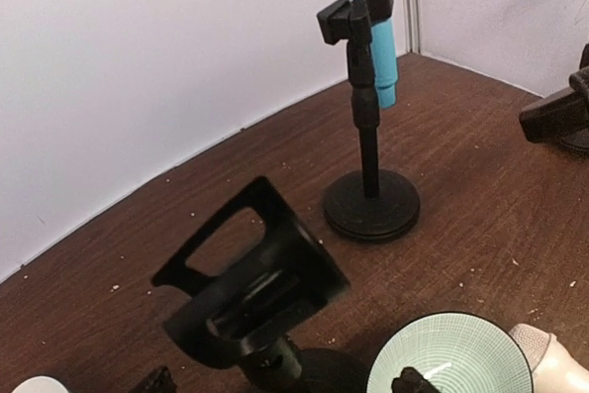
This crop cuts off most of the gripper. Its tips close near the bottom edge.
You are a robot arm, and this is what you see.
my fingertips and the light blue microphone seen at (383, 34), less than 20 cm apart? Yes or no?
No.
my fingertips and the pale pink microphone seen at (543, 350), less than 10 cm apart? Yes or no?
No.
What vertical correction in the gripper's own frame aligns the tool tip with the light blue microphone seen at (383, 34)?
Up 12.6 cm.
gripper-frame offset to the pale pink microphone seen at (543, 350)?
Right 18.4 cm, down 7.1 cm, forward 5.5 cm.
